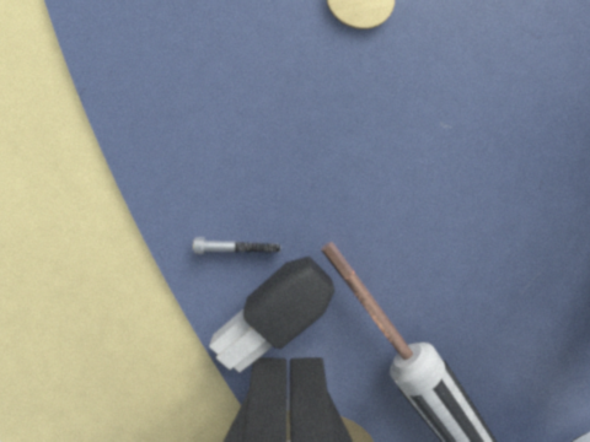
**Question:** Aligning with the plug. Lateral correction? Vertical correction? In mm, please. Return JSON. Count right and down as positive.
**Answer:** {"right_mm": -3, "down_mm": -21}

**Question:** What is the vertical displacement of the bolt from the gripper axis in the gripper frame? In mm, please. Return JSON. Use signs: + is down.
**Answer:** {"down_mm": -35}

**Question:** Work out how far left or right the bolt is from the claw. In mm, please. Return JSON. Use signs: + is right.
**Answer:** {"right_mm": -15}

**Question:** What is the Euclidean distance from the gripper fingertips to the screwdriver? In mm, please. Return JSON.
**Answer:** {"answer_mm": 38}

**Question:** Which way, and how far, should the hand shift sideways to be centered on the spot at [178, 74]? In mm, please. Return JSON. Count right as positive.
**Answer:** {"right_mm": -29}

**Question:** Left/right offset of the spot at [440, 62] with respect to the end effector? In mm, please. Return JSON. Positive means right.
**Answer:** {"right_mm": 41}

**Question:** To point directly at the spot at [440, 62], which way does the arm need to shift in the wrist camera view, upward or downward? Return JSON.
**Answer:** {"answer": "up"}

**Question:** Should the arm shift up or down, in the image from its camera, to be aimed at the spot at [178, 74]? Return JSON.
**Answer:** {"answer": "up"}

